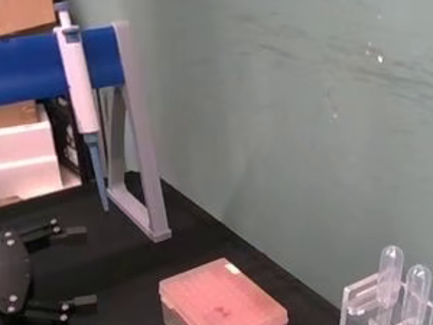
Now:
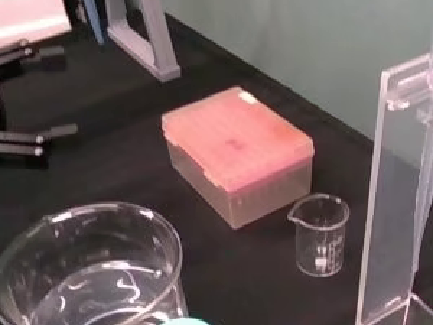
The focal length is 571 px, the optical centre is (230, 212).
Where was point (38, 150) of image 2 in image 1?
[63, 317]
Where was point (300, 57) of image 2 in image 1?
[271, 212]
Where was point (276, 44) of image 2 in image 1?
[249, 199]
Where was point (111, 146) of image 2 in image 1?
[110, 301]
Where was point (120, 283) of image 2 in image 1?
out of view
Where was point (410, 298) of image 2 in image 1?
out of view
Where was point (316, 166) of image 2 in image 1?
out of view
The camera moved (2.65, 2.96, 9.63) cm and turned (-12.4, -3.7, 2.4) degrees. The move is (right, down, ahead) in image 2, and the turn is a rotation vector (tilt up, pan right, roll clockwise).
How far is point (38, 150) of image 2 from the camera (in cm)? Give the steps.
Match in image 1: (63, 317)
Lens distortion: small
Without the rotation = (63, 317) rotated by (12.4, 3.7, -2.4) degrees = (107, 197)
Shift in x = 107 − 38 = 69 px
Pixels from centre = 107 − 230 = -123 px
Depth = (focal length × move right − pixels from centre × move ahead) ÷ shift = (571 × 2.65 − (-123) × 9.63) ÷ 69 = (1513.15 − (-1184.49)) ÷ 69 = 2697.64 ÷ 69 = 39.1 cm
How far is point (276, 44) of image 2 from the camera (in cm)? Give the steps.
Match in image 1: (249, 199)
Lens distortion: small
Without the rotation = (249, 199) rotated by (12.4, 3.7, -2.4) degrees = (284, 71)
Shift in y = 71 − 44 = 27 px
Pixels from centre = 71 − 212 = -141 px
Depth = (focal length × move down − pixels from centre × move ahead) ÷ shift = (571 × 2.96 − (-141) × 9.63) ÷ 27 = (1690.16 − (-1357.83)) ÷ 27 = 3047.99 ÷ 27 = 112.9 cm
